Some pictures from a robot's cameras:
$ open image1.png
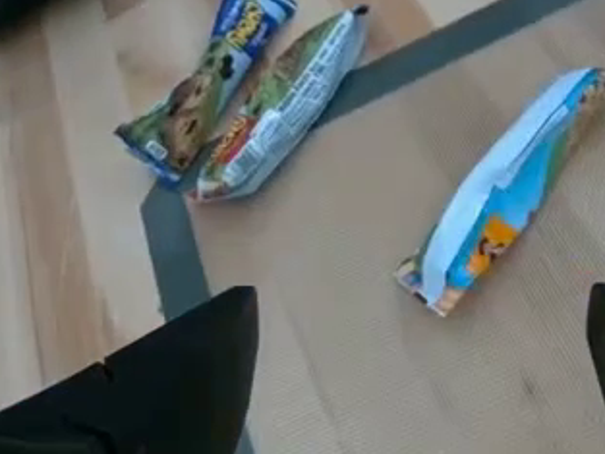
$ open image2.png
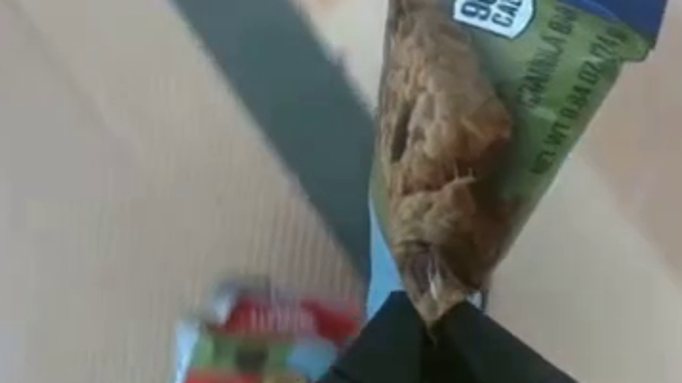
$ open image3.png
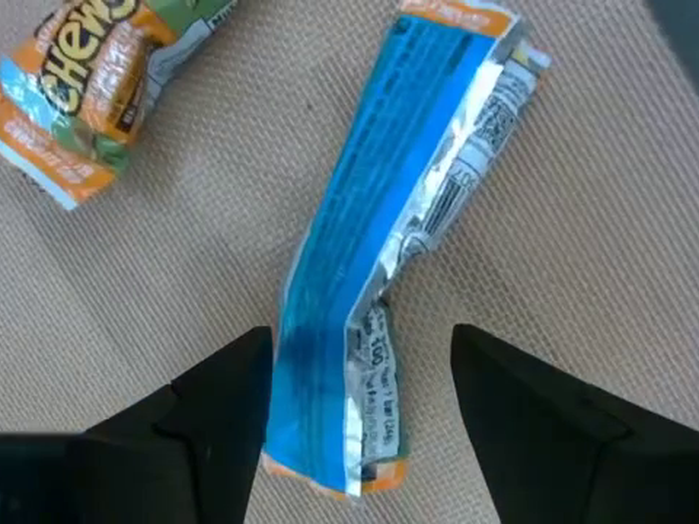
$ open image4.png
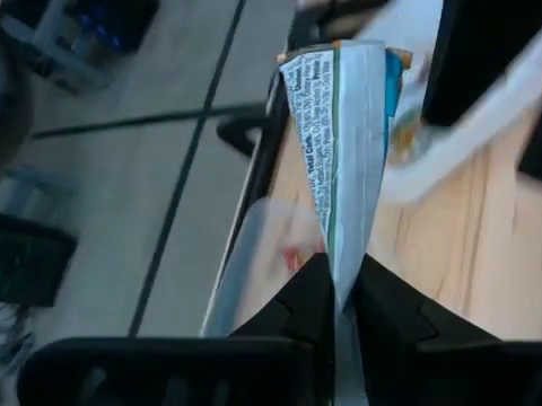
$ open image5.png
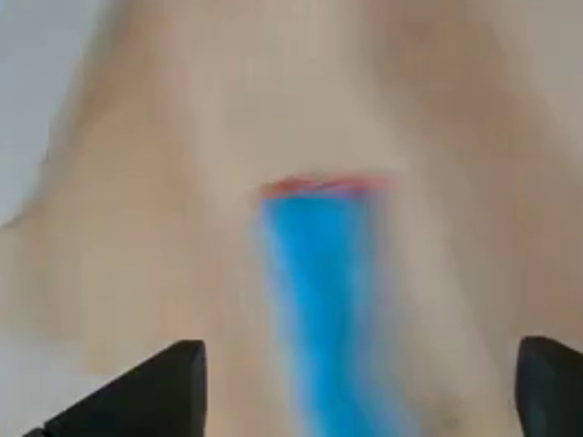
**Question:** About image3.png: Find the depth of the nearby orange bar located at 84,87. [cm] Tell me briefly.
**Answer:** Maybe 10.5cm.

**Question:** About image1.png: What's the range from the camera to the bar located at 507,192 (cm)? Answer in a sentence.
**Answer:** It's about 25.5cm away.

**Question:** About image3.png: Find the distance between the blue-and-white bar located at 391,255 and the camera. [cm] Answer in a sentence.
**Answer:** I'd say 10.3cm.

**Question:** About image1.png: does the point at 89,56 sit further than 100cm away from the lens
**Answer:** No.

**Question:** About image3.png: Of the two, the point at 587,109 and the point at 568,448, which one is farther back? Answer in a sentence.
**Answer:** The point at 587,109 is the farther one.

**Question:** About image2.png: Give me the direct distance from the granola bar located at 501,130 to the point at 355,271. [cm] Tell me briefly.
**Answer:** Best guess: 6.9cm.

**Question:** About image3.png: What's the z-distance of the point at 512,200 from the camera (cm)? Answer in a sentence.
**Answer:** The camera is 12.5cm from the point at 512,200.

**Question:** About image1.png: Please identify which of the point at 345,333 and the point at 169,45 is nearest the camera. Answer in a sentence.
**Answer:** It looks like the point at 345,333 is nearer.

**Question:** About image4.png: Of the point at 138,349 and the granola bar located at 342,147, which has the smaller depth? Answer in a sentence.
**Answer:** The point at 138,349 is closer.

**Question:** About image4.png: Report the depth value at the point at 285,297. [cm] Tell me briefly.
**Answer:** Around 7.6cm.

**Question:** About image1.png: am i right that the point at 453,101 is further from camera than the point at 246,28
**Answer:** No.

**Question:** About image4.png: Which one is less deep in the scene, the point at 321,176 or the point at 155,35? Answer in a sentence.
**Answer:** I'd say the point at 321,176.

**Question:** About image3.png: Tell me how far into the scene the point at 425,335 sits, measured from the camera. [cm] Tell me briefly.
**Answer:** Depth: 13.0cm.

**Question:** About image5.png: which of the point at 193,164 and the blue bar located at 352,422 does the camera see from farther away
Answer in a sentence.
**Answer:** The point at 193,164 is the farther one.

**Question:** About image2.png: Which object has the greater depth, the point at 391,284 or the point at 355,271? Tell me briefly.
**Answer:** Farther: the point at 355,271

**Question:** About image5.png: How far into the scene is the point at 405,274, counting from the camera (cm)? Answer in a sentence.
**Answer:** That's 21.4cm.

